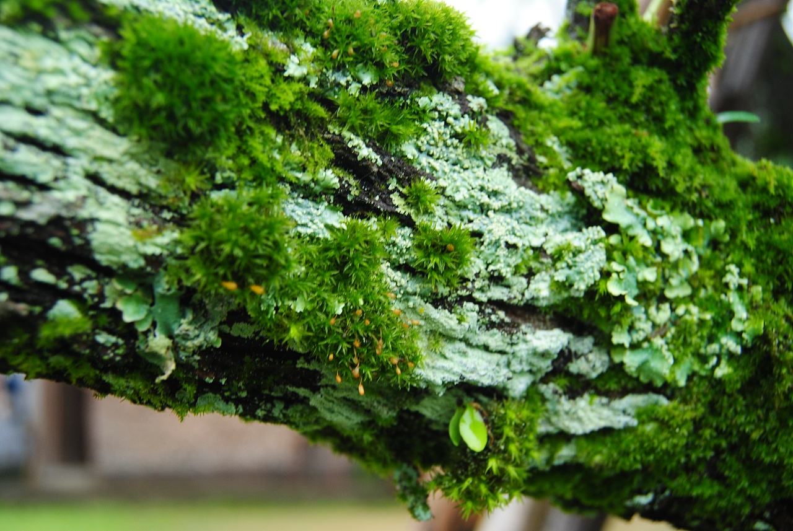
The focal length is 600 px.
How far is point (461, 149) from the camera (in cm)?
14.4
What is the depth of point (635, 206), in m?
0.159
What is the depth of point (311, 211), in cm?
12.6
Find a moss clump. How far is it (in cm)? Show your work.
Location: (342, 308)
Edge pixels: (296, 241), (396, 381)
Apparent size = sqrt((396 - 296)^2 + (381 - 241)^2) = 172 px
True size ≈ 3.7 cm
Depth = focal length * true size / apparent size = 600 * 3.7 / 172 = 12.9 cm
